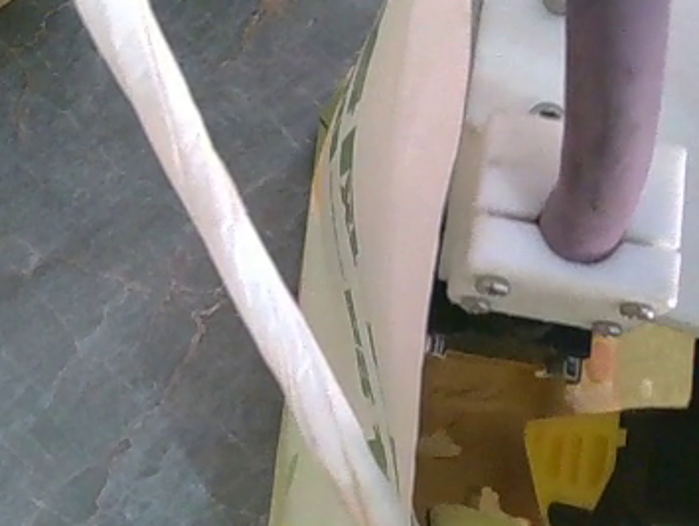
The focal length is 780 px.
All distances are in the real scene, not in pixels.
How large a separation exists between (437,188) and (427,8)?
0.021 metres

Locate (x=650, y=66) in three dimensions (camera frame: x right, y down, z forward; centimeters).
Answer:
(2.4, -1.6, 6.0)

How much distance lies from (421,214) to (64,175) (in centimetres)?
27.5

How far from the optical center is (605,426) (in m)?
0.152

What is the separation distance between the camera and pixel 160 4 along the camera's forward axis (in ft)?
1.152

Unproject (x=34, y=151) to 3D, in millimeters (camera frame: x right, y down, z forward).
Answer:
(-126, -45, 326)

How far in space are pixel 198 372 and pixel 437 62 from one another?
25.3 centimetres

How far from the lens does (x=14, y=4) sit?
338 mm

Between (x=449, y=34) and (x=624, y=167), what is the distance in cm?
2.7

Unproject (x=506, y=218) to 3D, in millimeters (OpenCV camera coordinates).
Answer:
(16, -5, 78)

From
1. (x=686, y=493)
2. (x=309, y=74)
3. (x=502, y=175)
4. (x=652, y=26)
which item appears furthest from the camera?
(x=309, y=74)

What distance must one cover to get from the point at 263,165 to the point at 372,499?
0.286 metres

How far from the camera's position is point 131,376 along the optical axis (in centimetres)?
31.3

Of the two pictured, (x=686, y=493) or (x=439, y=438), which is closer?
(x=686, y=493)

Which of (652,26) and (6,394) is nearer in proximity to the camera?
(652,26)

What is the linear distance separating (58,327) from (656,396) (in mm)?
234

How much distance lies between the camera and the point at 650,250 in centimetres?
7.6

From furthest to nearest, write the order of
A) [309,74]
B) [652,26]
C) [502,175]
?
[309,74] → [502,175] → [652,26]

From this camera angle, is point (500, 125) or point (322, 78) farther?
point (322, 78)

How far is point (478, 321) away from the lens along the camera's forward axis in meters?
0.102

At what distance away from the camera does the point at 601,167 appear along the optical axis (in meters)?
0.067

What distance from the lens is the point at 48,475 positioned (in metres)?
0.299

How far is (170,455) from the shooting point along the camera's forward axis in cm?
30.9
